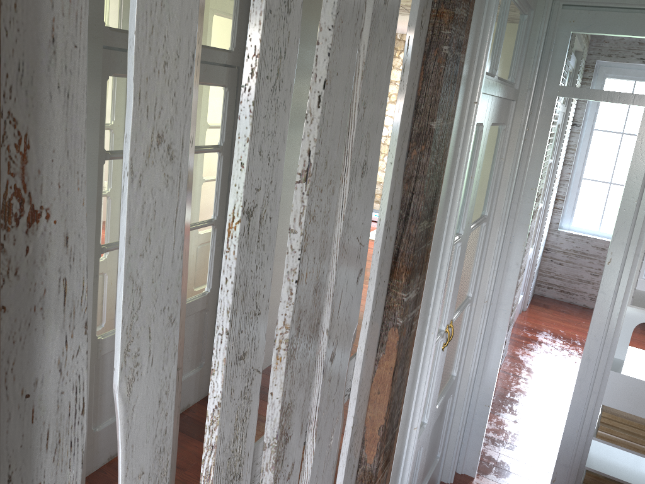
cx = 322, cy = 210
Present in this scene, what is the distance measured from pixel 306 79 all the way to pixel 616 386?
2.51 m

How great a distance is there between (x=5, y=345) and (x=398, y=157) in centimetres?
97

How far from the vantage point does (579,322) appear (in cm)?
578

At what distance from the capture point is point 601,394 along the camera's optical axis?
279 centimetres

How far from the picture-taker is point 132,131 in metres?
0.56

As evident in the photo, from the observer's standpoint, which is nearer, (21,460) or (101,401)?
(21,460)

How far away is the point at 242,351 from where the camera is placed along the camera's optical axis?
0.85 m

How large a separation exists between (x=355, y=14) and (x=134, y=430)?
72 cm

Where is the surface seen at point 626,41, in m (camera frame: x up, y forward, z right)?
(0.78, 2.57, 1.40)

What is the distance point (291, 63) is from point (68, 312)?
46cm

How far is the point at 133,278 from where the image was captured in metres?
0.61

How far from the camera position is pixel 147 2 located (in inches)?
21.3

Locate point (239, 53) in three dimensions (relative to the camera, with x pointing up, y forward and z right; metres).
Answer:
(0.89, 3.15, -0.47)

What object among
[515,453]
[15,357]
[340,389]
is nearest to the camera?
[15,357]

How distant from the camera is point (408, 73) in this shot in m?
1.25

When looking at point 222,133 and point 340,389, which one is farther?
point 222,133

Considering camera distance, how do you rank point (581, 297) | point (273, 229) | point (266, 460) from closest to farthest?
point (273, 229)
point (266, 460)
point (581, 297)

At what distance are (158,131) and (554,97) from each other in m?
2.52

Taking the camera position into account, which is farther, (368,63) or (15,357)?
(368,63)

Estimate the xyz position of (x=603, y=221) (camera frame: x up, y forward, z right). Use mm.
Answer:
(-119, 6215, 3134)

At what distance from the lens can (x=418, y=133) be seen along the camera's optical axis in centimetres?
139

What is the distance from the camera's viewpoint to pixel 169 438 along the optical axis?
2.39 feet

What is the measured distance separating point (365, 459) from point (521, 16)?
1906mm
